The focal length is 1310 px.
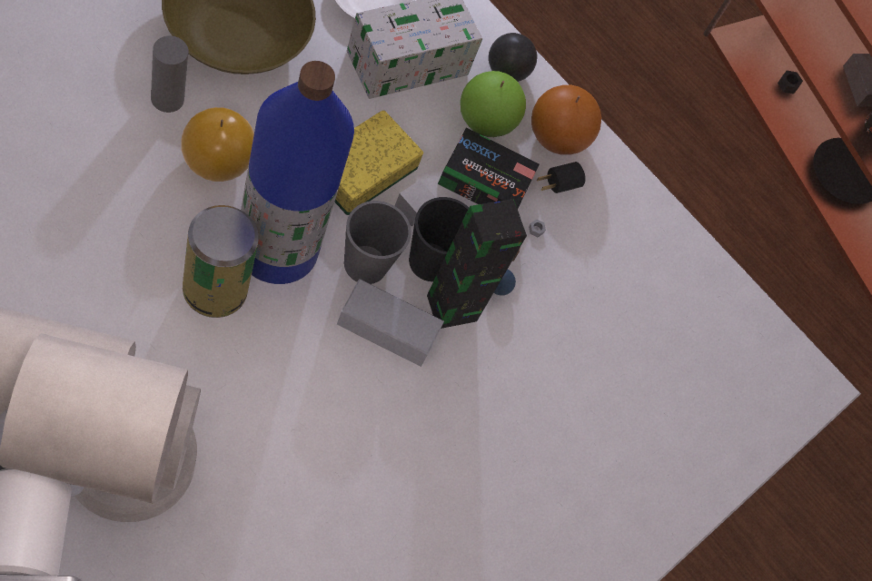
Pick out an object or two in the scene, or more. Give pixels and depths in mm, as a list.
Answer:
- nut (540, 226): 1460 mm
- bowl (242, 31): 1488 mm

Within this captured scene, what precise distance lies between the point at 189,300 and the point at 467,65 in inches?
17.21

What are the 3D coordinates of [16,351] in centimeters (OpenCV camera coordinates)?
(-28.2, 4.1, 88.4)

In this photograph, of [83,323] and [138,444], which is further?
[83,323]

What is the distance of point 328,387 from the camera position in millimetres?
1324

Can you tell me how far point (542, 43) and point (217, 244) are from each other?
1.409 m

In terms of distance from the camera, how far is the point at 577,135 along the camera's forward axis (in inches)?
57.46

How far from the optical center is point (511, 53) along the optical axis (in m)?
1.496

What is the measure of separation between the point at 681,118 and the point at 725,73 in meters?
0.158

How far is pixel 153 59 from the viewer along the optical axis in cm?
135.6

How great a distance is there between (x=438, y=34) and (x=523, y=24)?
1.097m

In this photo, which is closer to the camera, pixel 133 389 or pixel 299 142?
pixel 133 389

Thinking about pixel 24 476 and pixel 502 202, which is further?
pixel 502 202

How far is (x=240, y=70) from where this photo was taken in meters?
1.416

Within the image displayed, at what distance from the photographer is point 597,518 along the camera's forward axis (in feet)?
4.346

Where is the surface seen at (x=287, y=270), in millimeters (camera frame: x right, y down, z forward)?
(-151, -20, 1338)

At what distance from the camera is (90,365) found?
0.857 m

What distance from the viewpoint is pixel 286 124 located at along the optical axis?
1140 mm
